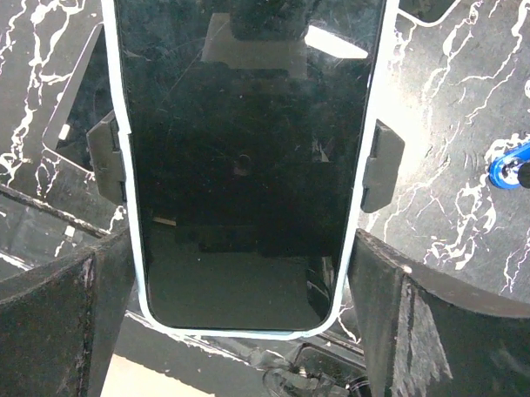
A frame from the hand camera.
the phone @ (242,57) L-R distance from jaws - 0.3 centimetres to the right
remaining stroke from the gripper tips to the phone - 0.9 centimetres
